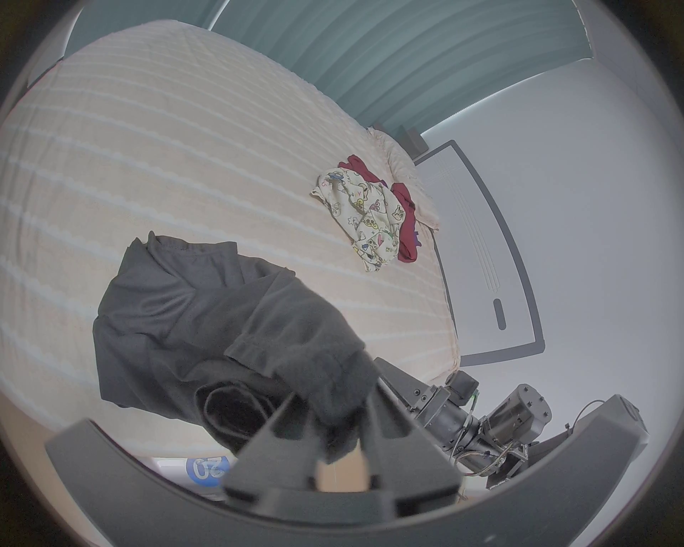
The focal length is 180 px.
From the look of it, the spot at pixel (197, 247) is nine inches from the camera.
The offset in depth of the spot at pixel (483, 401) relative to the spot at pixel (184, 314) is nineteen inches.
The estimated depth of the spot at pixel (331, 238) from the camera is seventeen inches.
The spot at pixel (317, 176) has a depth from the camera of nineteen inches.
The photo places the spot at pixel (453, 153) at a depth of forty-two inches.
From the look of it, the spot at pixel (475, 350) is thirty inches from the camera.
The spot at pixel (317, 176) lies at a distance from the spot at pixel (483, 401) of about forty-seven inches.
